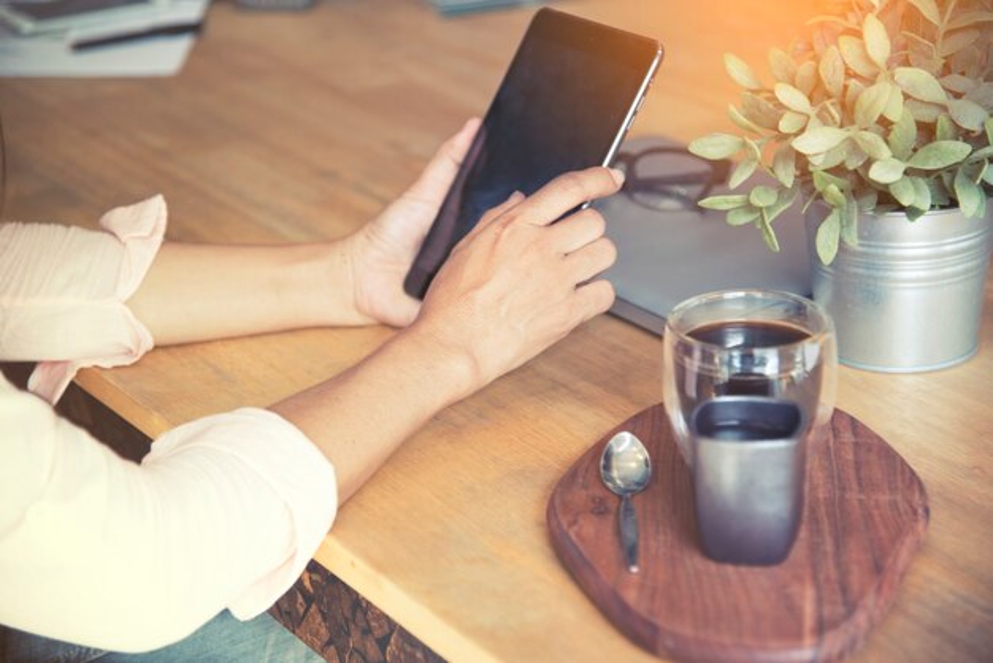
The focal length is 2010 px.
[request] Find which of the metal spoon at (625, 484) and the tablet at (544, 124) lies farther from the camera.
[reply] The tablet.
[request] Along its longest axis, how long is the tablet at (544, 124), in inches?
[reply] 7.9 inches.
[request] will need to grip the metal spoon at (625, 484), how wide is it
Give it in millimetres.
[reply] 21 millimetres.
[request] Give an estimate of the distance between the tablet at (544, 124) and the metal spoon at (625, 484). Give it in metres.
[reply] 0.277 metres.
